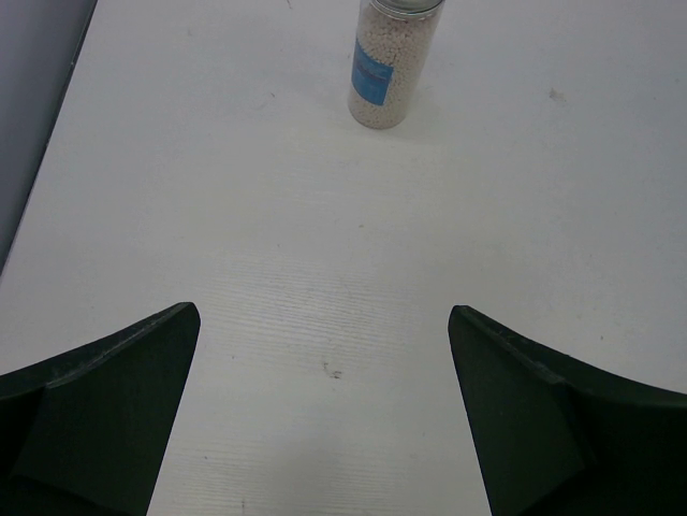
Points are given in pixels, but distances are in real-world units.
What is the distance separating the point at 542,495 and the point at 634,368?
0.341 m

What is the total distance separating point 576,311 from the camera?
362mm

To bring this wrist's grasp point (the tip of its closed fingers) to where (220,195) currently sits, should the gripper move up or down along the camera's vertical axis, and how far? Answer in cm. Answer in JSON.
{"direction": "up", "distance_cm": 7.9}

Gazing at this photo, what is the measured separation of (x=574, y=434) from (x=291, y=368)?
28.1 centimetres

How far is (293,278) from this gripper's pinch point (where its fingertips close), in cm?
21.0

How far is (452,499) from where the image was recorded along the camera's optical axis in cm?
31.7

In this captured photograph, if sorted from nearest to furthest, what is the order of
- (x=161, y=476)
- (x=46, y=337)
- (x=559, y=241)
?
(x=161, y=476) < (x=46, y=337) < (x=559, y=241)

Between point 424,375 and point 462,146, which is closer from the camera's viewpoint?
point 424,375

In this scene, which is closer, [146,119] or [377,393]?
[377,393]

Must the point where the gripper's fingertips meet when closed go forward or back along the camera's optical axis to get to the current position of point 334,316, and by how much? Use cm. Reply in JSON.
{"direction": "forward", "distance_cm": 20.1}

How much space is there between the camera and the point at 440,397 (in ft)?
1.105

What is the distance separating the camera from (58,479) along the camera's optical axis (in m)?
0.076

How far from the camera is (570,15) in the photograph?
0.451 m

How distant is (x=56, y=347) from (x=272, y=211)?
0.676 ft

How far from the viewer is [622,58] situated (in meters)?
0.439

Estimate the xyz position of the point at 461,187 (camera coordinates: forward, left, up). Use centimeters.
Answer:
(38.8, -11.3, 7.1)

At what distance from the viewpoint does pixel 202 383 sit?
33.1cm

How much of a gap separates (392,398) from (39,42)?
0.465 meters

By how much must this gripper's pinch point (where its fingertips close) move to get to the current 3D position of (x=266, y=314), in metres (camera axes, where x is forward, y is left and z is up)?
(0.198, 0.055, -0.024)

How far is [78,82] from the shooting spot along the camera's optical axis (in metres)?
0.396

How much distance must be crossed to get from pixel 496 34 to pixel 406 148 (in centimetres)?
17.3

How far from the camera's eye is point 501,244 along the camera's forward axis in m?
0.375

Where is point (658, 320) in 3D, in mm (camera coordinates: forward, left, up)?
(363, -280, -49)

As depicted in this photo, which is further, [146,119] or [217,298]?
[146,119]

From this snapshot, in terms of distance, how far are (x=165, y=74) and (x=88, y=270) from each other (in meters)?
0.201

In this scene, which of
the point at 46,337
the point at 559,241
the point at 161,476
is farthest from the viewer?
the point at 559,241

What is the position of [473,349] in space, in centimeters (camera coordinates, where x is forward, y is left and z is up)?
(12.5, -4.0, -2.5)
